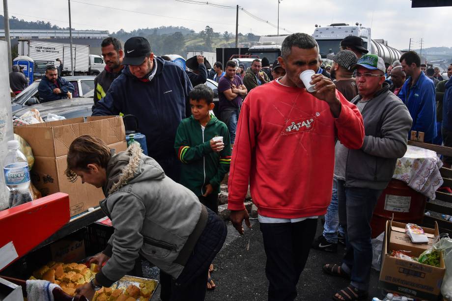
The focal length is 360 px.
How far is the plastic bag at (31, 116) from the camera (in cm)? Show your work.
Edges: (19, 117), (42, 117)
True span ≈ 19.9 cm
Span in pixels = 42 − 19 = 23 px
Distance = focal length × true span / span in pixels = 360 × 19.9 / 23 = 311.5 cm
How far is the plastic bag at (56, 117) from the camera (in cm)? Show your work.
Edges: (45, 119), (65, 118)
True span ≈ 19.8 cm
Span in pixels = √((65 − 45)² + (119 − 118)²) = 20 px
Distance = focal length × true span / span in pixels = 360 × 19.8 / 20 = 356.4 cm
